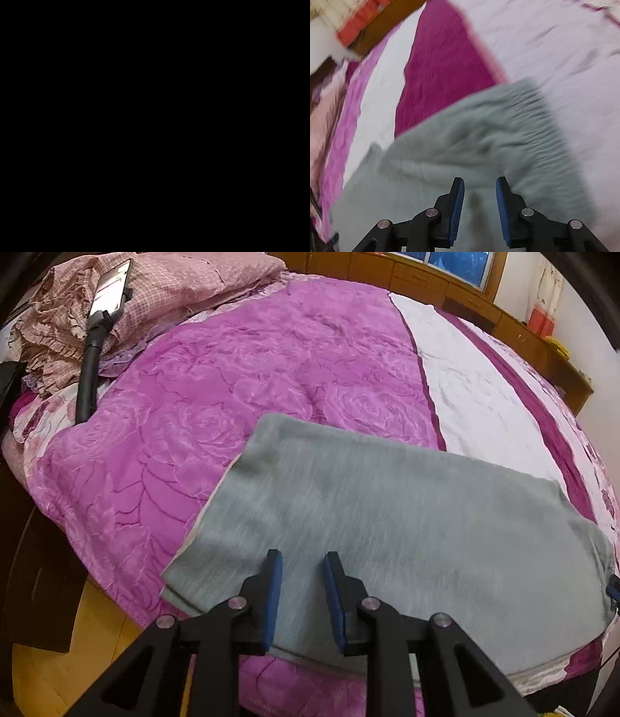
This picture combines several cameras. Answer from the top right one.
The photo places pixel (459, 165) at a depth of 13.4 cm.
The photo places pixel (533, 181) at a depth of 9.9 cm.
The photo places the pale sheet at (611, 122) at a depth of 8.8 cm.
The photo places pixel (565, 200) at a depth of 8.5 cm.
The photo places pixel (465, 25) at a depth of 29.3 cm.
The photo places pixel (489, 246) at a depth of 9.7 cm.
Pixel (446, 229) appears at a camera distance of 6.5 cm.
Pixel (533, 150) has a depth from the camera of 10.5 cm.
